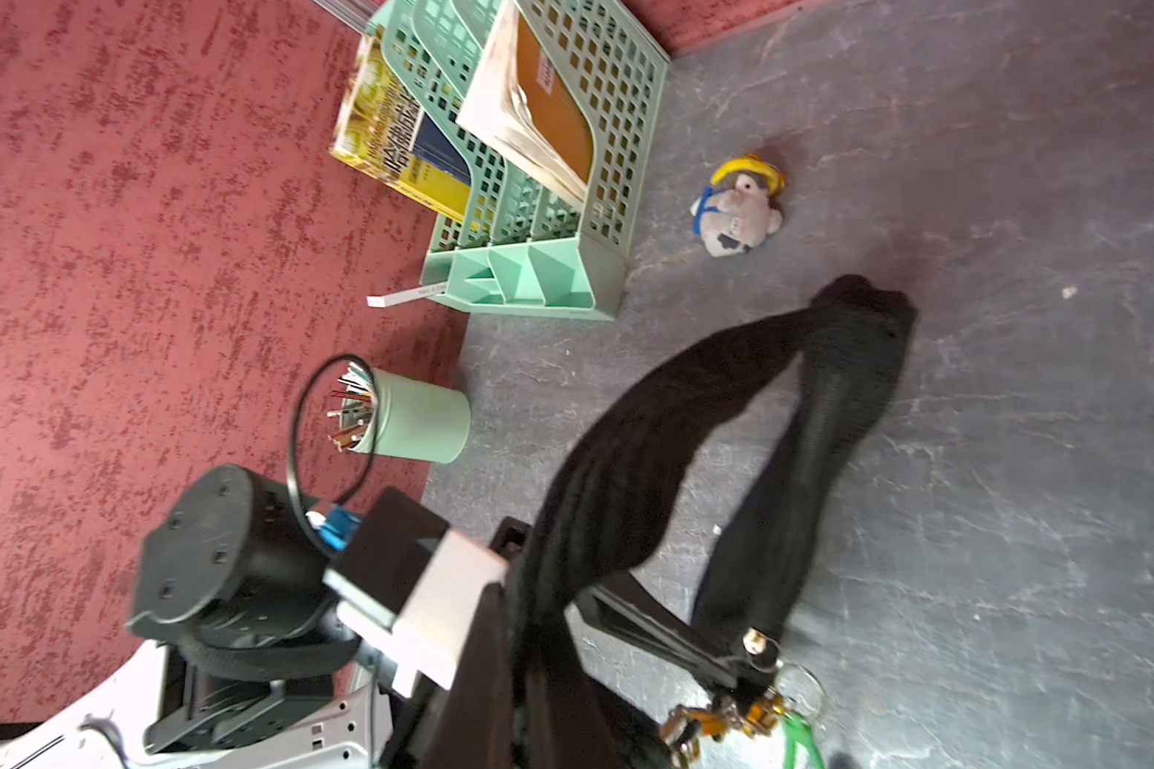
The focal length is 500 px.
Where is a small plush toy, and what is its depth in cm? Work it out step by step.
Location: (736, 209)
Endpoints: (714, 173), (766, 238)
Apparent size = √((766 - 714)² + (238 - 173)²) = 83 px
Actual size ≈ 7.6 cm
Depth = focal length · actual size / apparent size = 500 · 7.6 / 83 = 45.8 cm
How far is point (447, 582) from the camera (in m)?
0.136
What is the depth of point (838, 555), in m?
0.369
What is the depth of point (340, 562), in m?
0.137
